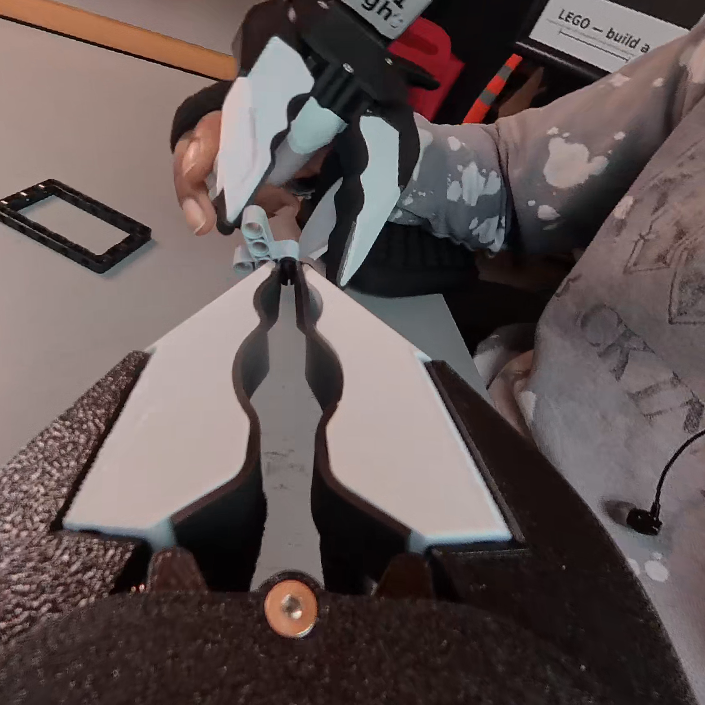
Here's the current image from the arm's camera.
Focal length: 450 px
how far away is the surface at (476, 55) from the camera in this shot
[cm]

about 99.7 cm

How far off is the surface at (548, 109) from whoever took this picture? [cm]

about 39.1 cm

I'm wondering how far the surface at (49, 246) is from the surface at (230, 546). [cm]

about 21.7 cm

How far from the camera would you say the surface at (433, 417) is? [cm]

about 8.6 cm

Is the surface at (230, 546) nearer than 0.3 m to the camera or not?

yep

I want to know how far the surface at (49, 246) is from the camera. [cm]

about 26.1 cm

